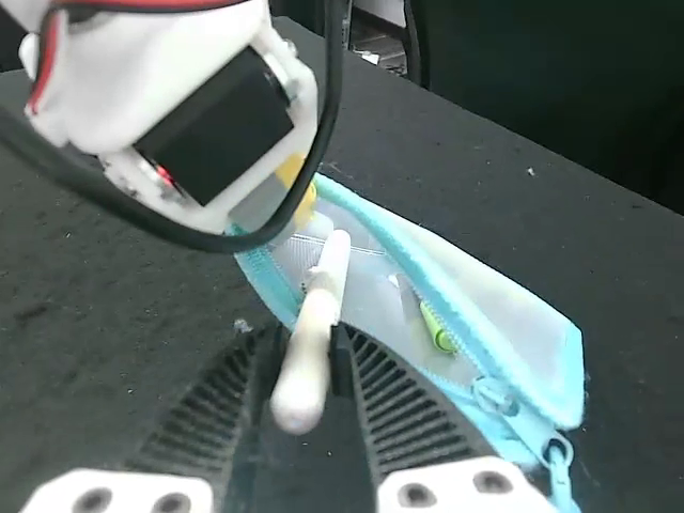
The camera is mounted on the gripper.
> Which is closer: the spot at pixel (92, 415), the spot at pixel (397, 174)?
the spot at pixel (92, 415)
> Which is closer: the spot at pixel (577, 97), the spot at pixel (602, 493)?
the spot at pixel (602, 493)
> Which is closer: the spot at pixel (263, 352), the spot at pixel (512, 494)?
the spot at pixel (512, 494)
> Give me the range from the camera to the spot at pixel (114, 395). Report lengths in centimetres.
It's about 24.5 cm away.
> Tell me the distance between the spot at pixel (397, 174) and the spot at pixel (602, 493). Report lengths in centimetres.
Around 24.6 cm, point to point.
